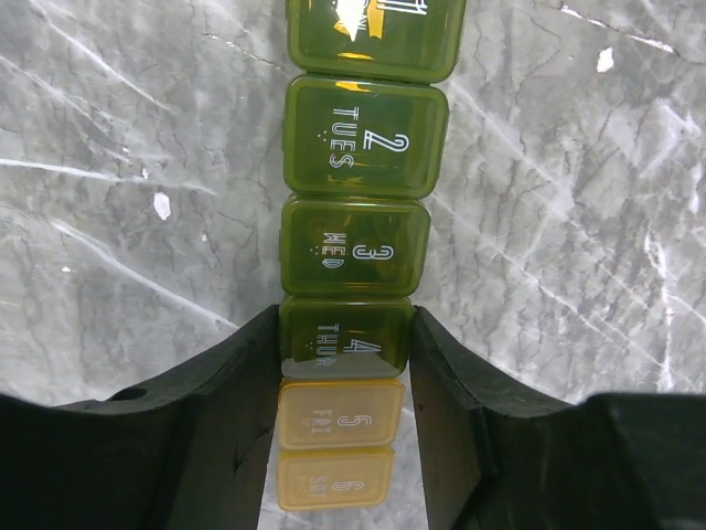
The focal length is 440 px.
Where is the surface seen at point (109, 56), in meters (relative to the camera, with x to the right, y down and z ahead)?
(-0.067, -0.055, 0.114)

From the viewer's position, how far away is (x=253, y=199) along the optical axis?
0.14 m

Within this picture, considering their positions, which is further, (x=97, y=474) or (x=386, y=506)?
(x=386, y=506)

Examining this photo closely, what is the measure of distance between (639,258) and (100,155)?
0.611 ft

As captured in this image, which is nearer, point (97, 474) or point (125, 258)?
point (97, 474)

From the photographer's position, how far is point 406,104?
11.0 centimetres

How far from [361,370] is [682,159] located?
13.1 cm

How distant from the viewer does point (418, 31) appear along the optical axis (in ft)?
0.34

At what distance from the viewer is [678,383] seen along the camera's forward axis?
192mm

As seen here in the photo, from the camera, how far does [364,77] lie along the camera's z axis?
10.8 centimetres

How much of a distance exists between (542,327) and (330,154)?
11.1 centimetres

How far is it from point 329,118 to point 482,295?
87 mm

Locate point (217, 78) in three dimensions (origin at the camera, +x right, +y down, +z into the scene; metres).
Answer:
(-0.040, -0.051, 0.120)

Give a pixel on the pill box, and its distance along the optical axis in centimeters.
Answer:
(359, 220), 11.9 centimeters

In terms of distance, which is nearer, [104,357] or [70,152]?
[70,152]

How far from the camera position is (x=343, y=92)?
10.7cm

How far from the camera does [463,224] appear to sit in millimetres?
147

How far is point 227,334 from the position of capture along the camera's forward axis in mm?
152
